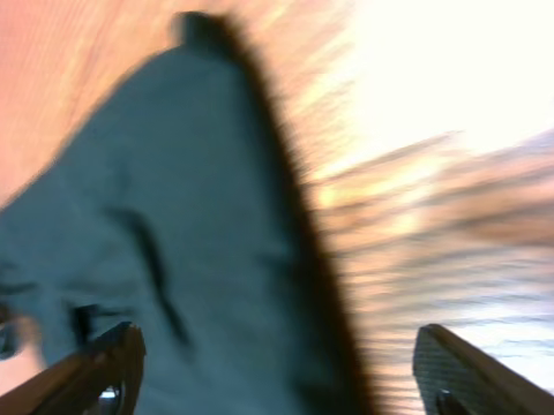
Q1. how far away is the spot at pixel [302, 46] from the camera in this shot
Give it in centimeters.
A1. About 12.6 centimeters

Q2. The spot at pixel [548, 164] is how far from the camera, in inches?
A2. About 3.7 inches

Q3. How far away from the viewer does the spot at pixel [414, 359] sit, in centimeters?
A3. About 9.6 centimeters

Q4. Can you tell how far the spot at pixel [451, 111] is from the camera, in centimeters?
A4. About 10.3 centimeters

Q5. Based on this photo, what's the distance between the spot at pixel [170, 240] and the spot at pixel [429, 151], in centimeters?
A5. About 14.3 centimeters

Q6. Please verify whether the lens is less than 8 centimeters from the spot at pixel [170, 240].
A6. Nope

